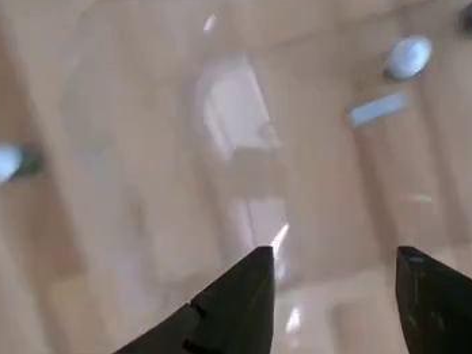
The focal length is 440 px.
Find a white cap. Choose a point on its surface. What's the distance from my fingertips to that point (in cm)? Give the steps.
Where the fingertips would meet: pixel (340, 263), depth ≈ 10.9 cm
White cap: pixel (408, 57), depth ≈ 21.4 cm
Ahead = object depth - fingertip depth = 21.4 - 10.9 = 10.5 cm
Right of the fingertips ≈ 4.4 cm
Down from the fingertips ≈ -8.2 cm
Straight-line distance = sqrt(ahead^2 + right^2 + down^2) = sqrt(10.5^2 + 4.4^2 + (-8.2)^2) = 14.0 cm
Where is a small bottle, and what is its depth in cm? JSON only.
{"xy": [6, 162], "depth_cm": 23.5}
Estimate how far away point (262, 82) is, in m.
0.258
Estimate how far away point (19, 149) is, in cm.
26.4
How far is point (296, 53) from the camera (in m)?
0.256
